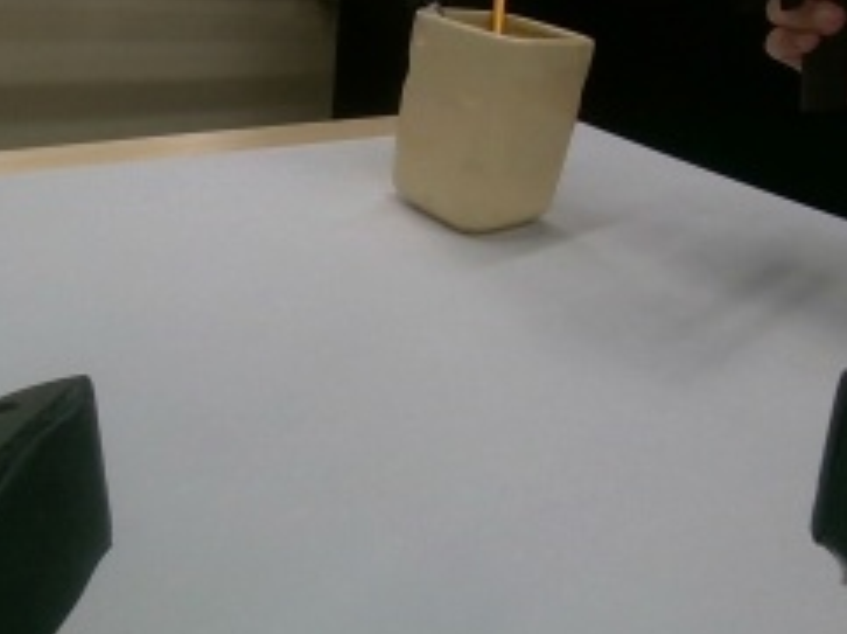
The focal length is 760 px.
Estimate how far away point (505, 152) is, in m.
0.412
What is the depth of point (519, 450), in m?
0.274
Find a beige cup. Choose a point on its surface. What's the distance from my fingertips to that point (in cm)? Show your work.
Where the fingertips would meet: at (455, 398), depth ≈ 11.2 cm
Beige cup: at (491, 99), depth ≈ 39.5 cm
Forward = object depth − fingertip depth = 39.5 − 11.2 = 28.3 cm
Right of the fingertips ≈ 4.6 cm
Down from the fingertips ≈ -13.9 cm
Straight-line distance = √(forward² + right² + down²) = √(28.3² + 4.6² + (-13.9)²) = 31.9 cm
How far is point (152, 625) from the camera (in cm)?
18.9
